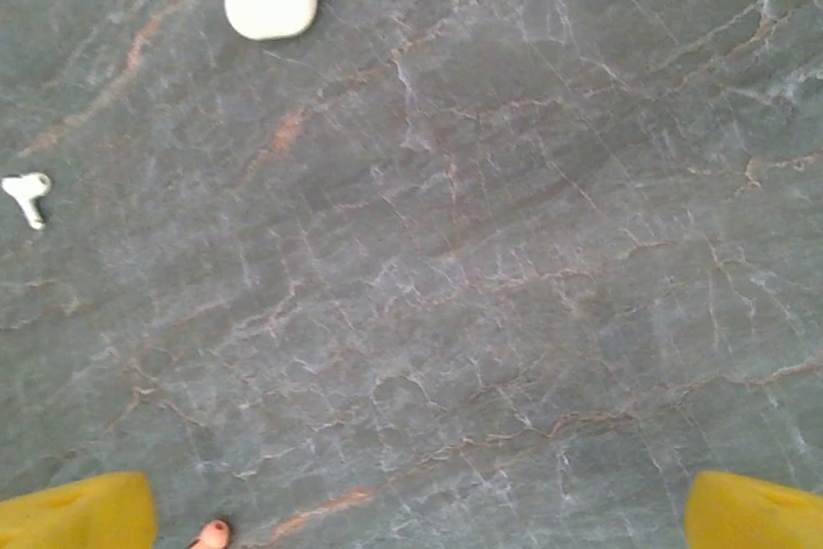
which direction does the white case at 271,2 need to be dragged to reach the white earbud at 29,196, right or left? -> Left.
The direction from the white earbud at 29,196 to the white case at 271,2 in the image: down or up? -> Up.
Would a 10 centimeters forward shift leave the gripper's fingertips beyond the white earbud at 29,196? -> No.
